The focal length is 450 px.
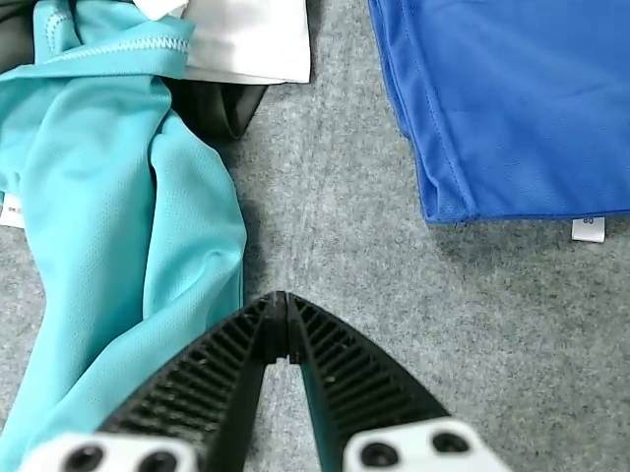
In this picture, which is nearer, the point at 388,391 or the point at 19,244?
the point at 388,391

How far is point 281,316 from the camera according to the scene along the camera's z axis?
0.403ft

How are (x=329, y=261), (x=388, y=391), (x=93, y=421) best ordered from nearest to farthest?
(x=388, y=391) → (x=93, y=421) → (x=329, y=261)

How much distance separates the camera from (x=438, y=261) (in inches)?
8.82

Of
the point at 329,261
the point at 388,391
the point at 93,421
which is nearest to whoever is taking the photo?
the point at 388,391

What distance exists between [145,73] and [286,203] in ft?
0.31

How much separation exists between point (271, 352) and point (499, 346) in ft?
0.45

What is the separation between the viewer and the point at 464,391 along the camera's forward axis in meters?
0.21

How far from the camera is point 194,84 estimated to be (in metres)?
0.25

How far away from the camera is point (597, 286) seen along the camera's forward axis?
8.18 inches

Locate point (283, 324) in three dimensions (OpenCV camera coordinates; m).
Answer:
(-0.005, 0.025, 0.123)

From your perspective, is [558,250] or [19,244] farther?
[19,244]

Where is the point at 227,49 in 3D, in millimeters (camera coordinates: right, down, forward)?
(-41, -98, 243)

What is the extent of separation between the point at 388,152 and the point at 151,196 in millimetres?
121

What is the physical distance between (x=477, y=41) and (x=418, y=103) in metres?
0.05

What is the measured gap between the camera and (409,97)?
0.739 feet

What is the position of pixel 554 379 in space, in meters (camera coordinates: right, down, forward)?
(0.116, 0.068, 0.207)

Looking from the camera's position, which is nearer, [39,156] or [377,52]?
[39,156]

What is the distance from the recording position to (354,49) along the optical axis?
0.809 feet

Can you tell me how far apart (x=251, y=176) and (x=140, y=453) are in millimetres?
191

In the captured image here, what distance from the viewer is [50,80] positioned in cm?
20.7

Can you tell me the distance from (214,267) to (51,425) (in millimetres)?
95

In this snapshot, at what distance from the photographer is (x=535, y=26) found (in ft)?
0.74
